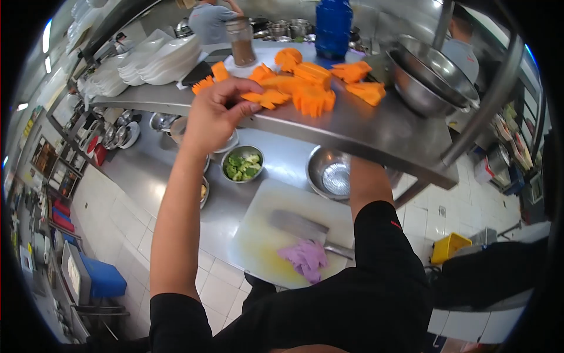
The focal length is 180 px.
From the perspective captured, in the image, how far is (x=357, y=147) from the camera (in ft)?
0.737

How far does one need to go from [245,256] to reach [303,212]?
10.12 inches

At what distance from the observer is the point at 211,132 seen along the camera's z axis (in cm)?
20.8

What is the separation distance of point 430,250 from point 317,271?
159.1cm

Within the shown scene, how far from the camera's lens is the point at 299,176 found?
0.744 metres

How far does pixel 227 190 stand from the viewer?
0.730 meters

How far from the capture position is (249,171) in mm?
684

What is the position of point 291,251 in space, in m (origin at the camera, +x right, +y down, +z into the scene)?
(0.034, 0.235, 0.532)

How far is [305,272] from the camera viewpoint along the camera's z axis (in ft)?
1.631

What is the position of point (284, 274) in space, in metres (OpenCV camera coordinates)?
(0.011, 0.316, 0.523)

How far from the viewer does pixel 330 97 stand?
0.725ft

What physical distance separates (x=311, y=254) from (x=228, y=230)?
1.042 ft

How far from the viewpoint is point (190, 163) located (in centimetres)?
21.5

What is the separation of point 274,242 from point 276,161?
35.3cm

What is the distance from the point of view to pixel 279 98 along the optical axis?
0.228 meters

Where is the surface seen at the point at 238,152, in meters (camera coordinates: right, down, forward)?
(-0.180, -0.099, 0.746)
